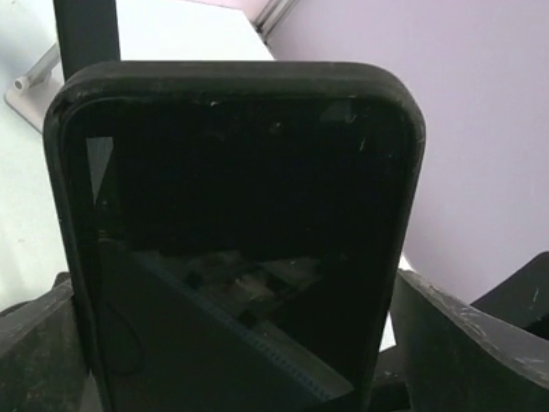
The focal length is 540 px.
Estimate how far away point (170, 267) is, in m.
0.120
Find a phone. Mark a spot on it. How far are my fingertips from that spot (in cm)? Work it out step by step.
Where the fingertips would meet: pixel (244, 270), depth ~ 14.9 cm
Phone: pixel (233, 196), depth ~ 11.0 cm
Forward = object depth - fingertip depth = 11.0 - 14.9 = -3.9 cm
Right of the fingertips ~ -0.2 cm
Down from the fingertips ~ -2.0 cm
Distance = sqrt(forward**2 + right**2 + down**2) = sqrt((-3.9)**2 + (-0.2)**2 + (-2.0)**2) = 4.4 cm
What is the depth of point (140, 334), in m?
0.131
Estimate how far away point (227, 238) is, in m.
0.116
